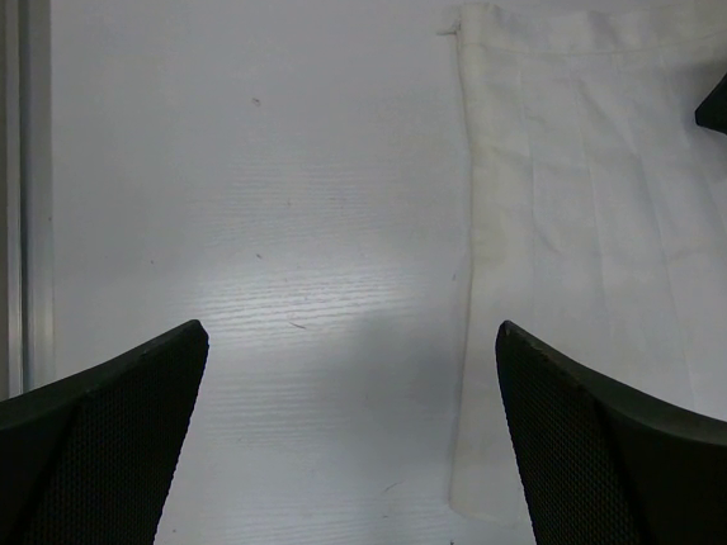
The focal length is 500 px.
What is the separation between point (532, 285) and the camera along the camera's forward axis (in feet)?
1.152

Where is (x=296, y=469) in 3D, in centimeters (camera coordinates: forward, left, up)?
(34.0, 4.6, -13.5)

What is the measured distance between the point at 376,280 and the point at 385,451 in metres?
0.118

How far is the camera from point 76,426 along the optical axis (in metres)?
0.083

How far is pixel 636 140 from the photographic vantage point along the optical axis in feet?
1.180

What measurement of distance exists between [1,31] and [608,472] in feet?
1.617

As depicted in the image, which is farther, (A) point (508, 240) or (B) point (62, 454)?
(A) point (508, 240)

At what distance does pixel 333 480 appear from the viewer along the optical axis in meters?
0.339

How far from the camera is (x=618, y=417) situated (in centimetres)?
7.7

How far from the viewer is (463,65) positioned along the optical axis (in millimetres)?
369

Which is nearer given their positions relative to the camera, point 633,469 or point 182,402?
point 633,469

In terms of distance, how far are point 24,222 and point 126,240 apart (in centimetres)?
8.9

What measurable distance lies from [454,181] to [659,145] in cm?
15.2

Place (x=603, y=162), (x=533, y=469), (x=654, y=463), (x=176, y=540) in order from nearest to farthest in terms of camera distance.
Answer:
(x=654, y=463), (x=533, y=469), (x=176, y=540), (x=603, y=162)

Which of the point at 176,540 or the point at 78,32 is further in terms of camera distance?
the point at 78,32

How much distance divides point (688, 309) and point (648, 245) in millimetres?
53

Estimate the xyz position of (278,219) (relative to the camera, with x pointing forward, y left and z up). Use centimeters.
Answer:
(35.8, 6.1, 3.8)

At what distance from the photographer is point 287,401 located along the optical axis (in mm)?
345

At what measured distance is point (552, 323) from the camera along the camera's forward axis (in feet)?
1.142

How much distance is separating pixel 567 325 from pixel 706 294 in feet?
0.329

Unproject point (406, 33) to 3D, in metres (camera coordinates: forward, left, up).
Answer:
(0.373, -0.032, 0.180)

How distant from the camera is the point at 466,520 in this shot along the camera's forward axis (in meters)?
0.336

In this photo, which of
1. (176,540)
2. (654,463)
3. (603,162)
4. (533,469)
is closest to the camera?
(654,463)
